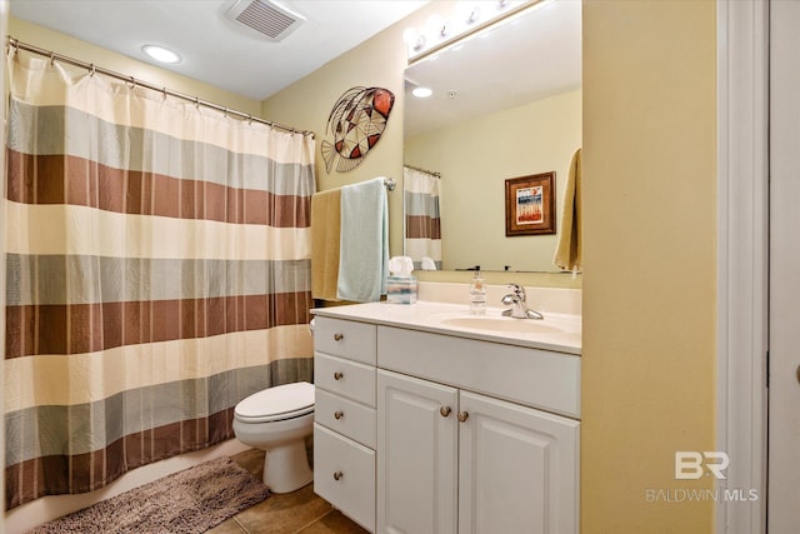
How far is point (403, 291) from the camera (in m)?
1.662
